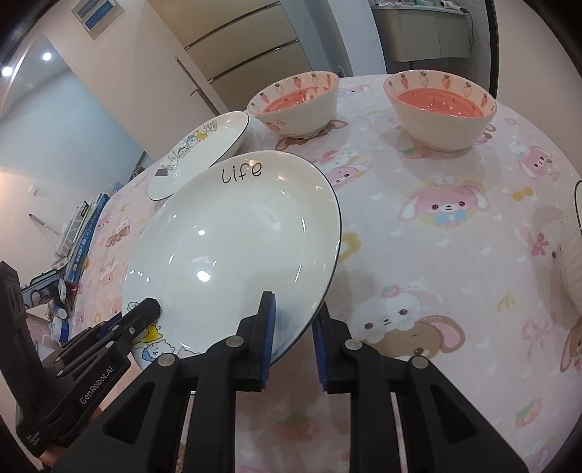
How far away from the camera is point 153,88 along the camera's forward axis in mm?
1097

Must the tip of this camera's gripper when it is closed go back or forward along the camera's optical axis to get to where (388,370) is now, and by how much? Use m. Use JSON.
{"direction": "back", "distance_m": 0.064}

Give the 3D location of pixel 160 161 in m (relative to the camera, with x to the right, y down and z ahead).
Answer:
(-0.312, -0.197, 0.449)

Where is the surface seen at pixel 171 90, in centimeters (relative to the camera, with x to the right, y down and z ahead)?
(-84.4, -109.3, 115.2)

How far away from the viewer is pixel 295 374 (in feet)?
0.447

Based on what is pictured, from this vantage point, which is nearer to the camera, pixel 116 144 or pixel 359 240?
pixel 359 240

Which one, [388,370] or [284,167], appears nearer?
[388,370]

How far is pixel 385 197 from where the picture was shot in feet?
0.586

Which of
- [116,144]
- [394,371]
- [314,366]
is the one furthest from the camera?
[116,144]

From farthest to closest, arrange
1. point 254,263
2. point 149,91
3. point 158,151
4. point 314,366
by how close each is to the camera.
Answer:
point 158,151 > point 149,91 > point 254,263 > point 314,366

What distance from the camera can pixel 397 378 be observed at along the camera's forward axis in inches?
2.43

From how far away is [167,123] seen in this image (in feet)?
4.500

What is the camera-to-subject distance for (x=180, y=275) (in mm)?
186

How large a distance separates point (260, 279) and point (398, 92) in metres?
0.240

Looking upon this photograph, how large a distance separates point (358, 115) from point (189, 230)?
0.250m

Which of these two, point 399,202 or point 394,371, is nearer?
point 394,371

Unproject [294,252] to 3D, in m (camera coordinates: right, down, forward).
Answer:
(0.003, 0.006, 0.145)

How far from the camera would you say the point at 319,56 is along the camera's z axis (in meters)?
1.224

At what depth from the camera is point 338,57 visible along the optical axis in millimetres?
1045

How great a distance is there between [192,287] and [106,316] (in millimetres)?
243

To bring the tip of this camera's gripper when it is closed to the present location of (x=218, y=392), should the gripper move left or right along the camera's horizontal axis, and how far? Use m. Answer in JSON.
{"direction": "left", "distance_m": 0.022}

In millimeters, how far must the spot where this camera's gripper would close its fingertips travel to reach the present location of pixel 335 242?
46

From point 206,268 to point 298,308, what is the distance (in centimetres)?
10.3

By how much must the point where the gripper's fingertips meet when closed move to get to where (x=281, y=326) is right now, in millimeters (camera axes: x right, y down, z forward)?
(-5, 7, -18)

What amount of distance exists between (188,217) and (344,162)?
0.169m

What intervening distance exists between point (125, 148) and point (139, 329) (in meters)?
3.707

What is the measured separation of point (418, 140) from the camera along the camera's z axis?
19.5 centimetres
